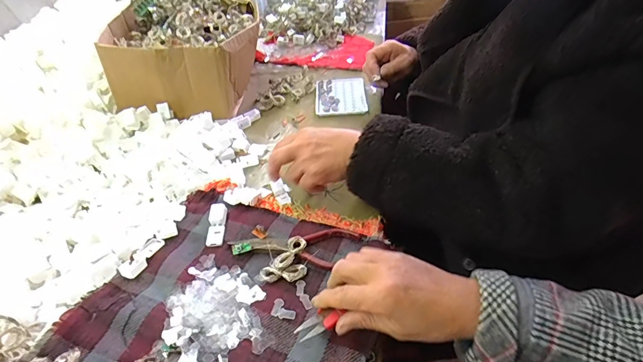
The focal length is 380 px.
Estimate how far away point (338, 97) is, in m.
0.736
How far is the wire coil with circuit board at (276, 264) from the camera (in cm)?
43.8
